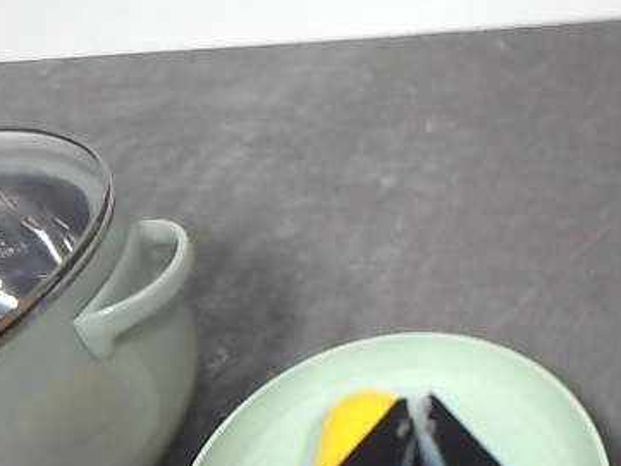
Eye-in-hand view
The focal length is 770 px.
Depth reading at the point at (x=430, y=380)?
Roughly 40.9 centimetres.
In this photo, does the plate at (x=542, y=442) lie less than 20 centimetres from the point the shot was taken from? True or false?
False.
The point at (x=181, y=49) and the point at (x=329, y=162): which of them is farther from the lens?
The point at (x=181, y=49).
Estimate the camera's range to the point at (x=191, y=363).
Roughly 42.8 centimetres.
